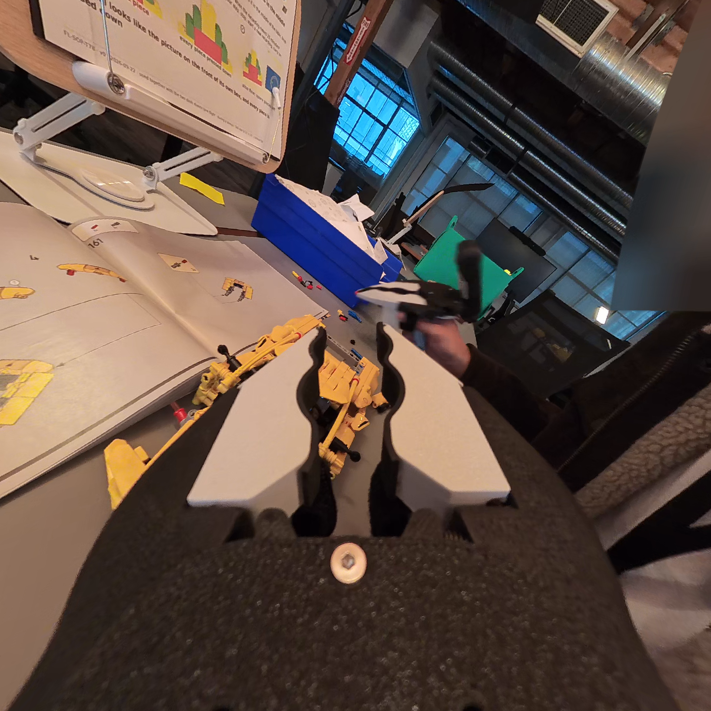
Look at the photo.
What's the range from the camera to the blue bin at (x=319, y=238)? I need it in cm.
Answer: I'd say 54.9 centimetres.
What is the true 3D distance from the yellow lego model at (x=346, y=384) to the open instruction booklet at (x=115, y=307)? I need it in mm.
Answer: roughly 177 millimetres
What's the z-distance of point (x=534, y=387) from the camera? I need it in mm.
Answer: It's 1199 millimetres away.
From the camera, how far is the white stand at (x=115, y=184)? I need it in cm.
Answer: 37.4 centimetres or so.
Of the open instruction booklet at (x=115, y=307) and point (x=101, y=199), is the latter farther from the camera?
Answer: Yes
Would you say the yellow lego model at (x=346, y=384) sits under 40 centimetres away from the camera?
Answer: Yes
